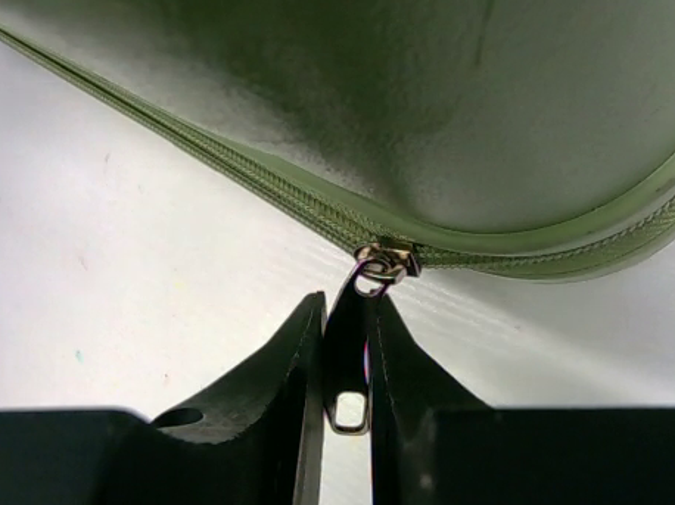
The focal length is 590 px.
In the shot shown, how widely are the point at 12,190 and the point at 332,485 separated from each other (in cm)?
30.1

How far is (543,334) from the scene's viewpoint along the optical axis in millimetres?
228

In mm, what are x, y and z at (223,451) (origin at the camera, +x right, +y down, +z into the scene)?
(-10, 17, 51)

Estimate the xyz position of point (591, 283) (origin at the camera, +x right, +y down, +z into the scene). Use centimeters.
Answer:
(9.9, 1.2, 22.1)

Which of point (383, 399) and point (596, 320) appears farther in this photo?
point (596, 320)

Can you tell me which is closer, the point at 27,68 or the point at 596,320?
the point at 596,320

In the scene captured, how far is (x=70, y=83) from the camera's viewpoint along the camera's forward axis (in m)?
0.389

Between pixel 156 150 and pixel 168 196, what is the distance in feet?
0.099

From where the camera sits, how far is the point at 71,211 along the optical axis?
376 millimetres

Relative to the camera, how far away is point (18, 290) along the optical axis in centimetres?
39.5

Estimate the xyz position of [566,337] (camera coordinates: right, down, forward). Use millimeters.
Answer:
(90, 33, 224)

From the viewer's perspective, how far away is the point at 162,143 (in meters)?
0.341

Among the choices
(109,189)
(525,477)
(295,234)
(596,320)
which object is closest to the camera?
(525,477)

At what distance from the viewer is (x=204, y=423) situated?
0.234 feet

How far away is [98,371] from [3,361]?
9.1cm

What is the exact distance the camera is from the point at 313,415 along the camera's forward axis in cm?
10.6

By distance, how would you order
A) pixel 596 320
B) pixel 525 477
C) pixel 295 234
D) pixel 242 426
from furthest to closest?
pixel 295 234, pixel 596 320, pixel 242 426, pixel 525 477

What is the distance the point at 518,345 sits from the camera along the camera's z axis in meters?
0.233

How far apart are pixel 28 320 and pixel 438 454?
409mm

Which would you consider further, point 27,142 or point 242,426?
point 27,142

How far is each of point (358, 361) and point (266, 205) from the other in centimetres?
17.6

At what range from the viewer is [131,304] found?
34.2cm

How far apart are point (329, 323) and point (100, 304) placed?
10.12 inches
